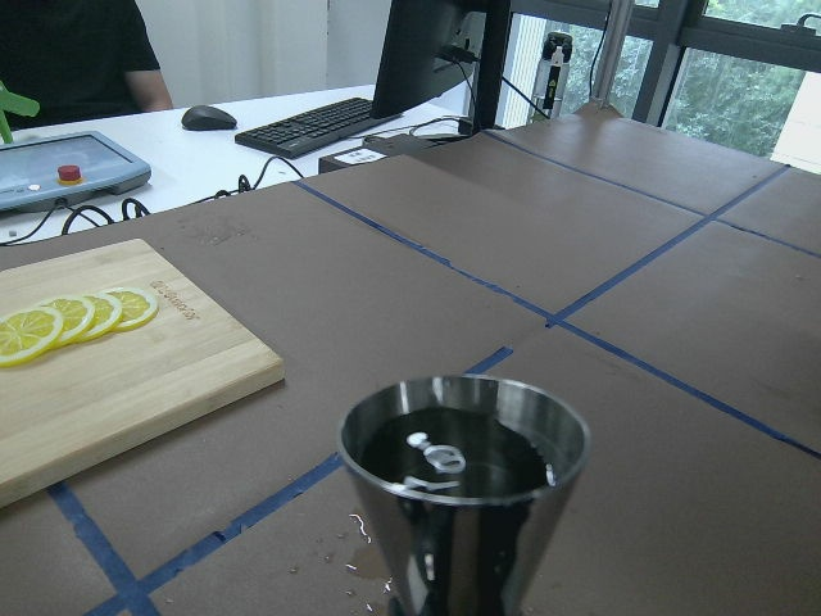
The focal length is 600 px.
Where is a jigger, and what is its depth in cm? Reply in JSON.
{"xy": [466, 465], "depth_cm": 14.4}
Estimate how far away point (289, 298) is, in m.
0.535
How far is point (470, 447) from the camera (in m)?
0.145
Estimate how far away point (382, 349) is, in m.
0.484
